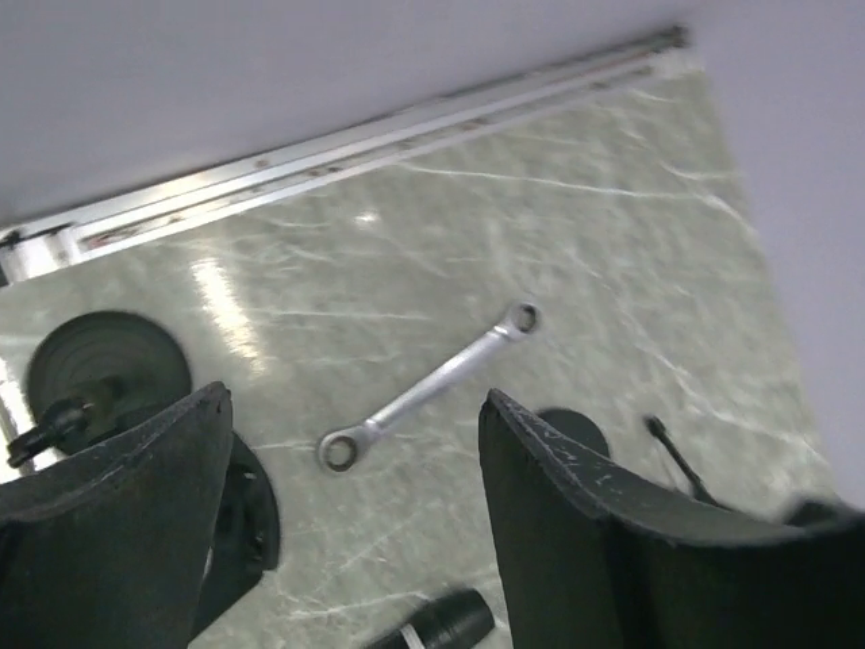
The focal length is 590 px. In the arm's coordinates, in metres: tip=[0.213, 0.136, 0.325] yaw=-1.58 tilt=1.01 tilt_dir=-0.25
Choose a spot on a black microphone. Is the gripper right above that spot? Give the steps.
Black microphone: at (450, 622)
Spot straight below the gripper: (224, 381)
Error right in the picture ~ 0.174 m
Error up in the picture ~ -0.187 m
Picture right, in the arm's axes = (cos(yaw), sin(yaw)) = (cos(-1.58), sin(-1.58)) = (-0.009, -1.000)
Picture up, in the arm's axes = (-sin(yaw), cos(yaw)) = (1.000, -0.009)
Move = error right * picture right + error up * picture up = 0.174 * (-0.009, -1.000) + (-0.187) * (1.000, -0.009) = (-0.189, -0.172) m
Goal = tip + move = (0.213, 0.136) + (-0.189, -0.172) = (0.024, -0.036) m
Length of the move = sqrt((-0.189)**2 + (-0.172)**2) = 0.256 m
Lined up (within 0.02 m)? 0.256 >= 0.02, so no
